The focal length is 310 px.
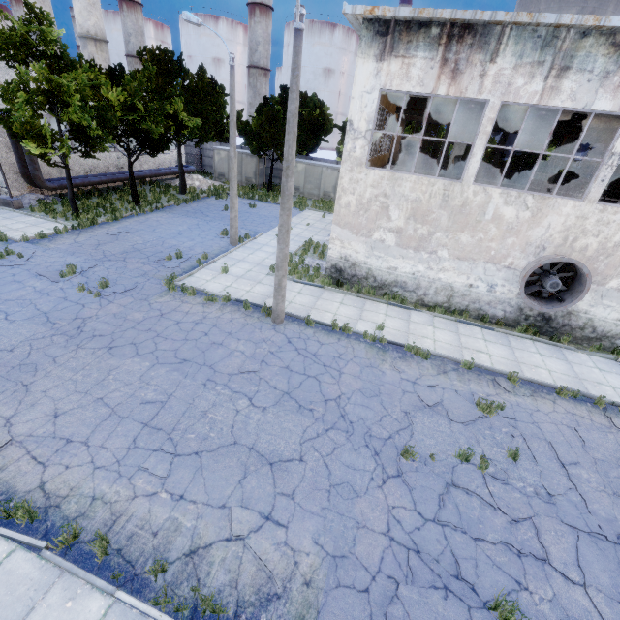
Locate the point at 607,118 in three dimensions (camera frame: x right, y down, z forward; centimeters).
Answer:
(2006, -1288, 2088)

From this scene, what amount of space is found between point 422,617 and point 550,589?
2.53 meters

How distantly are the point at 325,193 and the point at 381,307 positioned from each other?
22110 mm

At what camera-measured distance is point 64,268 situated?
535 inches

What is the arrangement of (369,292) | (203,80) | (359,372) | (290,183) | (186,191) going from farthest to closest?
(186,191) > (203,80) > (369,292) > (359,372) > (290,183)

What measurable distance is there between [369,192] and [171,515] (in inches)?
486

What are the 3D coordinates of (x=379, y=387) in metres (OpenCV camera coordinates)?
(2.11, 2.35, 9.45)

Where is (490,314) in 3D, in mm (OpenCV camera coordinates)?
(7941, 192, 13625)

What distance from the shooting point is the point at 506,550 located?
596cm

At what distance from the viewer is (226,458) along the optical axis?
6914 millimetres

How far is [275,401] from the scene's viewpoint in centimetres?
849

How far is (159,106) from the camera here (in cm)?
2012

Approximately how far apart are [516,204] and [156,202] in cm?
2394

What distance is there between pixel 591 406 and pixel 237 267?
584 inches

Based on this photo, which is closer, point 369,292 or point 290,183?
point 290,183

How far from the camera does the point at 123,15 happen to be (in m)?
76.2

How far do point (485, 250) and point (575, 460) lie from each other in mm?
7782

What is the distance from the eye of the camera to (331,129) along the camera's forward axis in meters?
36.0

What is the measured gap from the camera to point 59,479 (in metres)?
6.15

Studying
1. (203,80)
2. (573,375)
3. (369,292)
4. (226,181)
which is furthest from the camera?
(226,181)

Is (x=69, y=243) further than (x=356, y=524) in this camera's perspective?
Yes

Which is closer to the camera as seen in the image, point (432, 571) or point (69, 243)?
point (432, 571)

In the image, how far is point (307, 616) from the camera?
4836 mm
